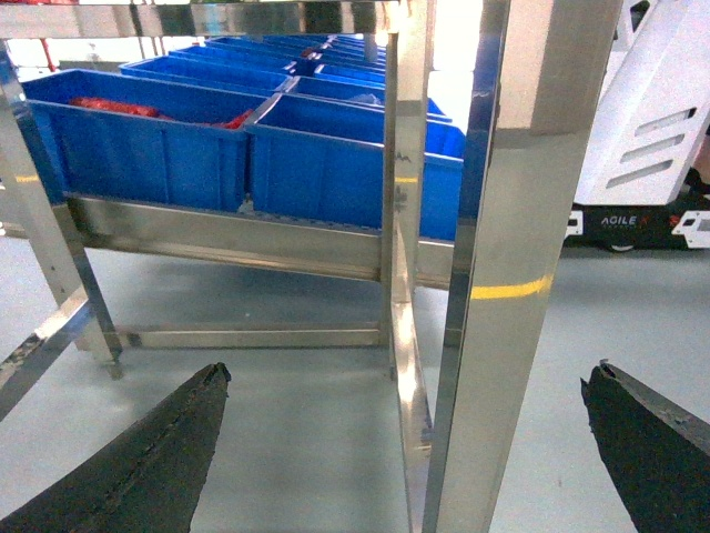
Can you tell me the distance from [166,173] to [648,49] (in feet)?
4.000

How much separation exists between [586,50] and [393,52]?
55.0 cm

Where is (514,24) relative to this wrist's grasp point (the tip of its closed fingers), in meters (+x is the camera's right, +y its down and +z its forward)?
(0.043, -0.108, 0.048)

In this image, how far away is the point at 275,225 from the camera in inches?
33.44

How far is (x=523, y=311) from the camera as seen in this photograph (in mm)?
211

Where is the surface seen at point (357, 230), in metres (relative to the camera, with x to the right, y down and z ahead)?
(-0.008, -0.090, 0.882)

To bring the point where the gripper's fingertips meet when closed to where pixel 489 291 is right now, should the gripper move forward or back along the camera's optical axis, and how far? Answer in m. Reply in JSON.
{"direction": "forward", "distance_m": 0.105}

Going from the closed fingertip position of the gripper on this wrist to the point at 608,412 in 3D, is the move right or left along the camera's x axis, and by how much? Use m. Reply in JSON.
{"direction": "right", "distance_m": 0.041}

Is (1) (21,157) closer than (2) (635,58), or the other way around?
(1) (21,157)

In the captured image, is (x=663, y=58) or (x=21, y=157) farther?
(x=663, y=58)

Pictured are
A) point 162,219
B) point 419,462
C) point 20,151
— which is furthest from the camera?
point 162,219

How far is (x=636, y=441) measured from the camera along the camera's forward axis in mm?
82

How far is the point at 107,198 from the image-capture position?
0.840 metres

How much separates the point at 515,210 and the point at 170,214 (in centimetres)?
78.0

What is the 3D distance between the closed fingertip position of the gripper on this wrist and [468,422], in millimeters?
171

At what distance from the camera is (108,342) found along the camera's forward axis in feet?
2.749

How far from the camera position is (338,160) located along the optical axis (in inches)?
33.04

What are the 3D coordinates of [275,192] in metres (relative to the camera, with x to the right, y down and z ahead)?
(-0.168, -0.163, 0.868)

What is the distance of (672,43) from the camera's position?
1.112 meters

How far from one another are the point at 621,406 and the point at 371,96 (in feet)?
4.880

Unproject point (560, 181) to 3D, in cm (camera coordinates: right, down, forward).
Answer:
(8.1, -3.8, 17.9)

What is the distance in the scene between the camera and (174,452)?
81 millimetres

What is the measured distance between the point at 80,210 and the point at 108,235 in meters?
0.066

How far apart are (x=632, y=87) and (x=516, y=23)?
1297 millimetres

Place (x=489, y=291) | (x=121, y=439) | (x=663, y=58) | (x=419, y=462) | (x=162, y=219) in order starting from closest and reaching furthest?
(x=121, y=439)
(x=489, y=291)
(x=419, y=462)
(x=162, y=219)
(x=663, y=58)

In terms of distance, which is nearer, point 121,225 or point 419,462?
point 419,462

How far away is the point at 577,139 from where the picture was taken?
0.170 m
